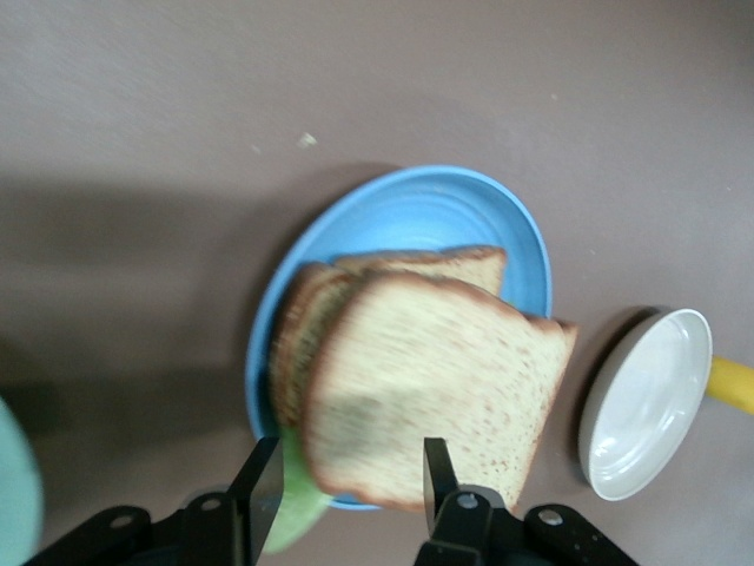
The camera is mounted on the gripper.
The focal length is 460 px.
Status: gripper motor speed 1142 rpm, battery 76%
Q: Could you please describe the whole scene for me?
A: A sandwich made with sliced bread, with something green and leafy sticking out, rests on a round plate on a plain greyish-brown surface. To the right is a shallow white round item with a handle, and part of another round object shows at the left edge. Two black gripper fingers reach in from the bottom of the view.
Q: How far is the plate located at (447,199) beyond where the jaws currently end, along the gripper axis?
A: 0.101 metres
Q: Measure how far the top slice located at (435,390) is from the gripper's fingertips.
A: 0.062 metres
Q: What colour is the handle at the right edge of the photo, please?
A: Yellow
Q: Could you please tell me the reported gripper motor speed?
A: 1142 rpm
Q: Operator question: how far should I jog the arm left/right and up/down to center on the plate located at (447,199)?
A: right: 0.047 metres and up: 0.103 metres
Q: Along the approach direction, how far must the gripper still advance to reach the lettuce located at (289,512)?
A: 0.039 metres
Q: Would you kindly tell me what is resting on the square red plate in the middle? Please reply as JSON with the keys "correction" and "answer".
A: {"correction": "The plate in the middle is round and blue, not square and red.", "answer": "Slices of bread with something green and leafy"}
